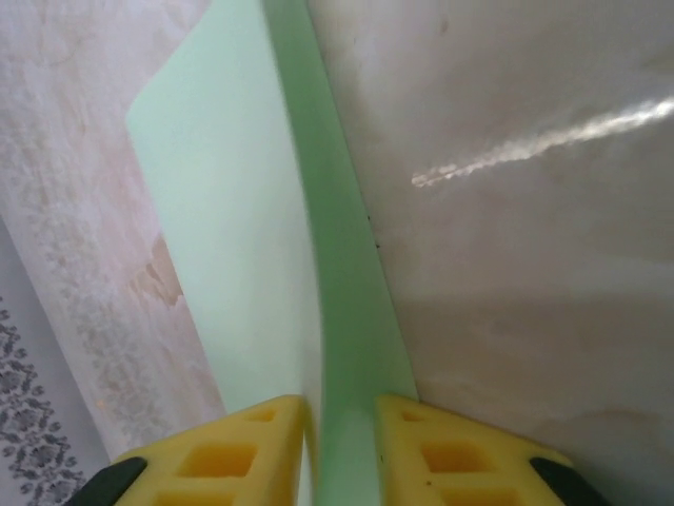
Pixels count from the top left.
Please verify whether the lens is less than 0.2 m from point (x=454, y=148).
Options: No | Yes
Yes
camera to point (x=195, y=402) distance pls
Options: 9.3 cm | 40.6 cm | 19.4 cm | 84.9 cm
19.4 cm
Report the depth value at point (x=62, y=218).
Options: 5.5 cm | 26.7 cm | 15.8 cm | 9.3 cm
26.7 cm
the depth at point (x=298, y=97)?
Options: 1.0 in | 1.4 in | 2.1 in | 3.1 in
3.1 in
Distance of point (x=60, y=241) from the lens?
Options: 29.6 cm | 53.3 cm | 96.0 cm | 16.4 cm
29.6 cm
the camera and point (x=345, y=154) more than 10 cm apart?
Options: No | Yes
No
